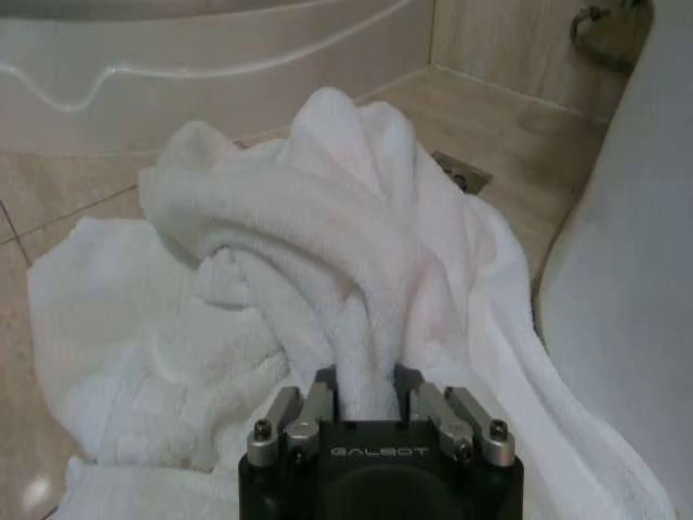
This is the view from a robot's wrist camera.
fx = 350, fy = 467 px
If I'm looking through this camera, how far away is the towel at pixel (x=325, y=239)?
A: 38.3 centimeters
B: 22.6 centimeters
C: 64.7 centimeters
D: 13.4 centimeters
B
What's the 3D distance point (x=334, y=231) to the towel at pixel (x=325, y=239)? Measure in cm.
0.8 centimeters
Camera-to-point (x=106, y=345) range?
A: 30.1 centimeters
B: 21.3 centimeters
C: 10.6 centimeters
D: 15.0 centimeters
A
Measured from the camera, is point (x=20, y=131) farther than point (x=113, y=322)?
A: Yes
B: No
A
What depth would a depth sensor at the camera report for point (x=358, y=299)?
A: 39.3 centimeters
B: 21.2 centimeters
B
